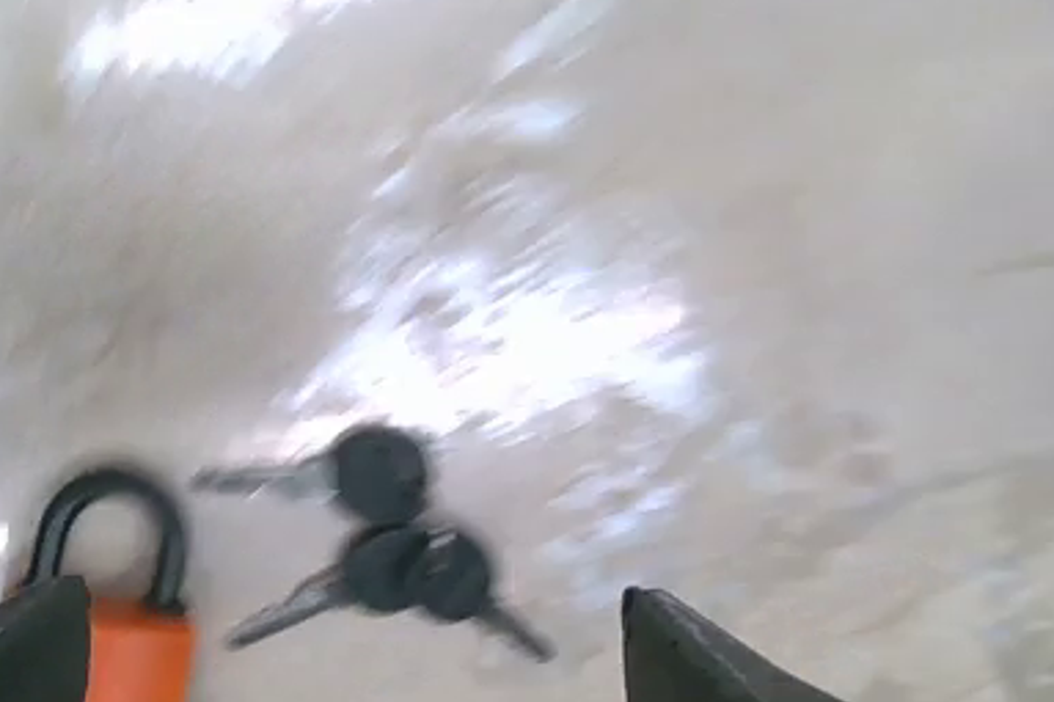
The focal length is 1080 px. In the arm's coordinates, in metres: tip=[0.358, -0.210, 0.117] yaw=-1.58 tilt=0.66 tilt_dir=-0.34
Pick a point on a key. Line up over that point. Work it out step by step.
Key: pixel (372, 474)
Spot straight below the gripper: (258, 442)
Offset right in the image ~ 0.025 m
Offset up in the image ~ -0.007 m
Image right, in the arm's axes = (cos(yaw), sin(yaw)) = (cos(-1.58), sin(-1.58)) = (-0.009, -1.000)
Image up, in the arm's axes = (-sin(yaw), cos(yaw)) = (1.000, -0.009)
Move = offset right * image right + offset up * image up = 0.025 * (-0.009, -1.000) + (-0.007) * (1.000, -0.009) = (-0.007, -0.025) m
Target = tip + move = (0.358, -0.210) + (-0.007, -0.025) = (0.351, -0.235) m
Length of the move = sqrt((-0.007)**2 + (-0.025)**2) = 0.026 m
Lined up to begin with (within 0.02 m)? 0.026 >= 0.02, so no
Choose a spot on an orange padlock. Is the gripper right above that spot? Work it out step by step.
Orange padlock: pixel (138, 640)
Spot straight below the gripper: (258, 442)
Offset right in the image ~ -0.029 m
Offset up in the image ~ -0.037 m
Image right, in the arm's axes = (cos(yaw), sin(yaw)) = (cos(-1.58), sin(-1.58)) = (-0.009, -1.000)
Image up, in the arm's axes = (-sin(yaw), cos(yaw)) = (1.000, -0.009)
Move = offset right * image right + offset up * image up = -0.029 * (-0.009, -1.000) + (-0.037) * (1.000, -0.009) = (-0.037, 0.029) m
Target = tip + move = (0.358, -0.210) + (-0.037, 0.029) = (0.321, -0.181) m
Length of the move = sqrt((-0.037)**2 + 0.029**2) = 0.047 m
Lined up (within 0.02 m)? 0.047 >= 0.02, so no
